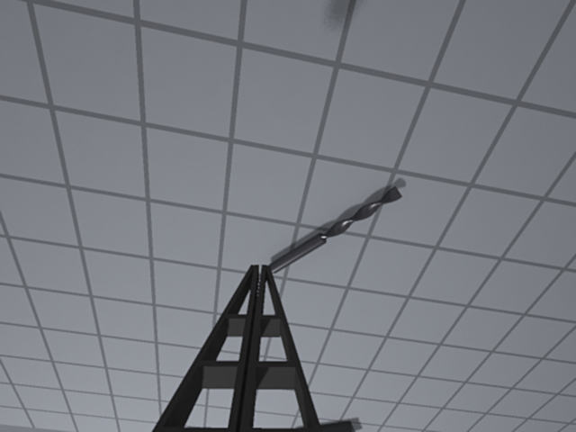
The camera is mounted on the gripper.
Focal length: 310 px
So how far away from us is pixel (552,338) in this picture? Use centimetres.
25.5 cm
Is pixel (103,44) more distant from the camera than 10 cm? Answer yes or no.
Yes
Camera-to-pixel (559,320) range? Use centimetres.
24.4 cm
